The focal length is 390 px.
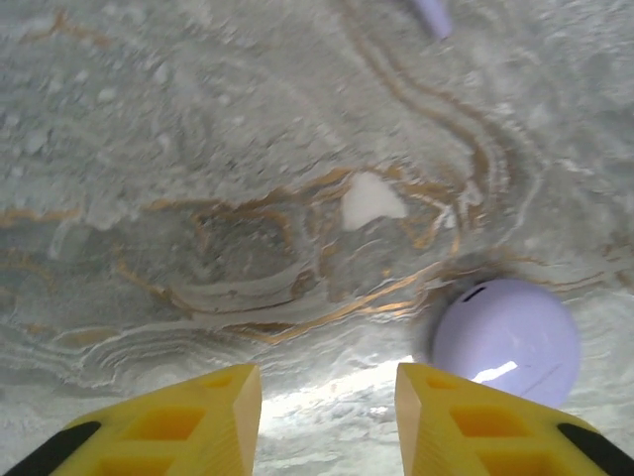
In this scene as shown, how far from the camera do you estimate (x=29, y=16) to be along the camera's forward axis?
0.340 feet

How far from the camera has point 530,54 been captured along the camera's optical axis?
13.4 cm

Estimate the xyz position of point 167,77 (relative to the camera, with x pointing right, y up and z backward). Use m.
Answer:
(-0.043, 0.046, -0.112)

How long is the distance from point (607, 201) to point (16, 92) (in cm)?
19.9

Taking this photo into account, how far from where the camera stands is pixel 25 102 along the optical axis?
0.105 m

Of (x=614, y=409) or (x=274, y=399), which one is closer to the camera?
(x=274, y=399)

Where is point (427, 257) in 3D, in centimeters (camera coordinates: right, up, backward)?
(3.9, -0.7, -13.4)

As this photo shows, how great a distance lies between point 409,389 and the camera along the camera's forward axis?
0.076m

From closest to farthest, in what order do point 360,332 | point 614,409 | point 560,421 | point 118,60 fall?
point 560,421 → point 118,60 → point 360,332 → point 614,409

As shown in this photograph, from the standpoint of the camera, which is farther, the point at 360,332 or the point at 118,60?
the point at 360,332

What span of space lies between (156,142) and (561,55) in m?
0.141

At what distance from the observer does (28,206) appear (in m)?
0.108

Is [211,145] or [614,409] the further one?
[614,409]

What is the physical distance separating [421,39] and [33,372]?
157 millimetres

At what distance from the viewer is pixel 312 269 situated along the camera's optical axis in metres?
0.126

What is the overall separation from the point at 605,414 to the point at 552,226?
83 millimetres

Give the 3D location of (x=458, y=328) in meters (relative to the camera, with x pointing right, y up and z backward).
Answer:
(0.046, -0.029, -0.125)

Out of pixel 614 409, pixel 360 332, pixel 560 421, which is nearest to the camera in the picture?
pixel 560 421

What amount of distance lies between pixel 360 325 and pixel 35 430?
10.3 centimetres

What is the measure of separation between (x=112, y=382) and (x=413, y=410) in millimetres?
92

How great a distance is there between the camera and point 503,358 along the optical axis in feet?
0.394

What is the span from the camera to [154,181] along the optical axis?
114mm

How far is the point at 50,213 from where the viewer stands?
4.30 inches
